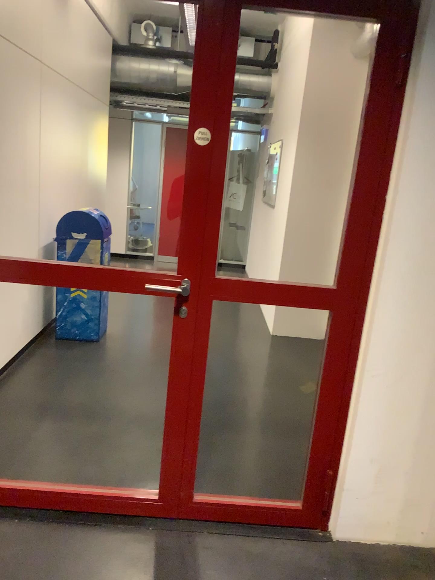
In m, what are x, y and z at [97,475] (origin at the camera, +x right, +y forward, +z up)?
(-0.59, 2.37, -0.92)

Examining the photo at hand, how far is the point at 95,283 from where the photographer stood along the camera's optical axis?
188 cm

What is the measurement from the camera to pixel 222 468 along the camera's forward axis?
250cm

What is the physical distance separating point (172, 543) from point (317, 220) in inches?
129

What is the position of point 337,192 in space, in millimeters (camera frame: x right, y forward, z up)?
(1116, 4527, 897)

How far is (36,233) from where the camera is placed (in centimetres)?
363

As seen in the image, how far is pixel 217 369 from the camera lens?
3.82 meters

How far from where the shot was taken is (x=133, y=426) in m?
2.85

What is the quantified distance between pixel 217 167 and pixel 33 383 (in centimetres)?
221

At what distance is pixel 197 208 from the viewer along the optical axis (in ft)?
5.91

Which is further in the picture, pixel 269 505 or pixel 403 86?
pixel 269 505

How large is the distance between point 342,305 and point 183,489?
1.04 metres

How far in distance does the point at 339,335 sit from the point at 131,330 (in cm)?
277

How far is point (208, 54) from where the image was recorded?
1.69m

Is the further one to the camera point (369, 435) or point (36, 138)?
point (36, 138)

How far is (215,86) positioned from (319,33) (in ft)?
10.3

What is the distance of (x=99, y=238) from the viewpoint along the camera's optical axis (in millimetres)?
4000

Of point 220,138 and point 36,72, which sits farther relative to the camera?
point 36,72

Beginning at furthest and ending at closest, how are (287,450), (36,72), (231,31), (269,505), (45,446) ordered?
1. (36,72)
2. (287,450)
3. (45,446)
4. (269,505)
5. (231,31)

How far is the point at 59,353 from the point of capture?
379 cm

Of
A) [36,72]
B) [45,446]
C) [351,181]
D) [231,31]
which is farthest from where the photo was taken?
[36,72]

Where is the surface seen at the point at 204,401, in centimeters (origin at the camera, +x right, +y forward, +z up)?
(-10, 326, -76)

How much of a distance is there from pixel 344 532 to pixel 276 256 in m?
2.88
